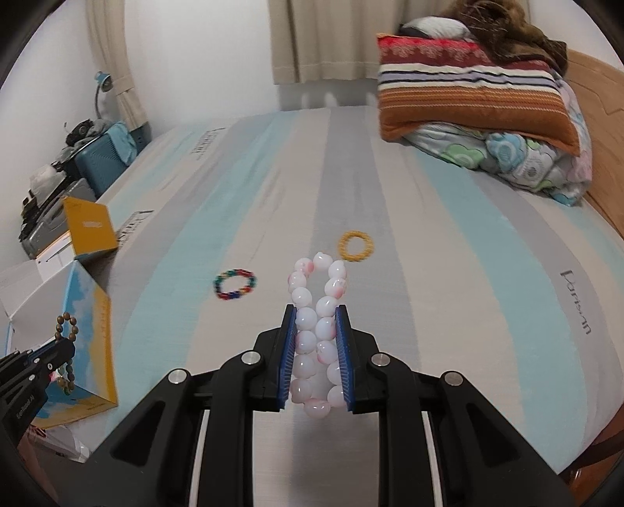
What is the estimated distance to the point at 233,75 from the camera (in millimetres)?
870

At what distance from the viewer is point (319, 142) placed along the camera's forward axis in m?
0.75

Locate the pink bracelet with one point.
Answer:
(318,307)

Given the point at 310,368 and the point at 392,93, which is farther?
the point at 392,93

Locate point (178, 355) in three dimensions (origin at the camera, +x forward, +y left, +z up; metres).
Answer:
(0.274, 0.198, -0.142)

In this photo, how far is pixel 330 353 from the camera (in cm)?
10.5

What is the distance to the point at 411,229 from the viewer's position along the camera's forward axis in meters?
0.42

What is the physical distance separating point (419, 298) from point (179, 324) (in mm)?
356

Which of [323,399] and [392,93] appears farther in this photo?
[392,93]

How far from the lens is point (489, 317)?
27.5cm

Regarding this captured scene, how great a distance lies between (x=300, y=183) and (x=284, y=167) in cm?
11.2

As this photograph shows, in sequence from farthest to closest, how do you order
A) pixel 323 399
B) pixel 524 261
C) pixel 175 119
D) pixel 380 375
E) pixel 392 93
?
pixel 175 119 → pixel 392 93 → pixel 524 261 → pixel 323 399 → pixel 380 375

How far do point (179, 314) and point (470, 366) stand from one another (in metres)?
0.42

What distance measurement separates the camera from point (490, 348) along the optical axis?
0.802 ft

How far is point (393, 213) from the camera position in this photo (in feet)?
1.51

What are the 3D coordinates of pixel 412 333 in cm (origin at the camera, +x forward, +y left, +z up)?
(28.2, -12.1, -10.1)

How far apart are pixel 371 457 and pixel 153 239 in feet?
1.92

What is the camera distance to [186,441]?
0.142 ft
